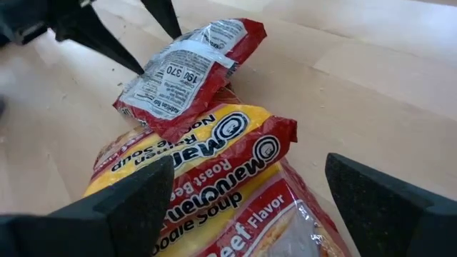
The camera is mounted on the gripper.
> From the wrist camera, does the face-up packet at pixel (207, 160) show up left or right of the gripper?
left
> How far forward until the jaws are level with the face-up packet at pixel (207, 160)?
approx. 0.6 centimeters
